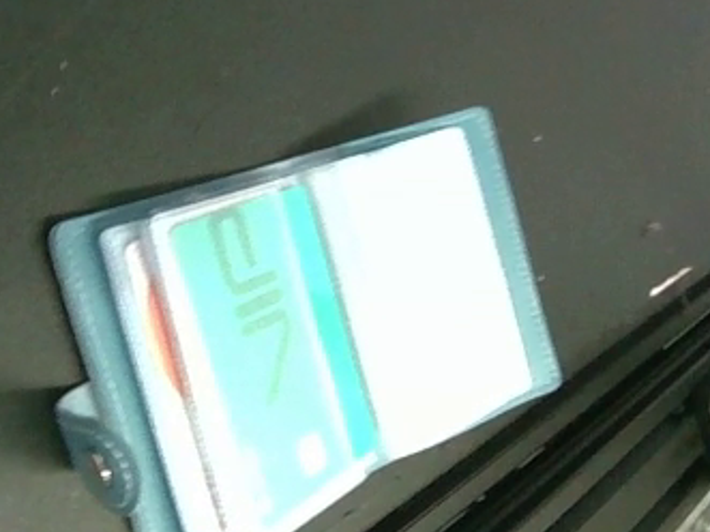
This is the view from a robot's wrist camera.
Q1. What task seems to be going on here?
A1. The camera seems to be viewing an open card holder on a dark surface, perhaps to pick it up or handle it.

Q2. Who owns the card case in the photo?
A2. Can't tell from the photo.

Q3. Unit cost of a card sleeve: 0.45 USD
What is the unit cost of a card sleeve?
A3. 0.45 USD

Q4. gripper pushed 80 mm where it points... still short of the holder at (425, 279)? (Y/N)
A4. Y.

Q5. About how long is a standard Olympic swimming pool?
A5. An Olympic swimming pool is 50 metres long.

Q6. what sideways move puts the gripper in line with the holder at (425, 279)?
A6. Right by 27 mm.

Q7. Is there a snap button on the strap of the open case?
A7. Yes, the strap has a round metal snap.

Q8. fingers to the teal-green card at (271, 344) how far
A8. About 144 mm.

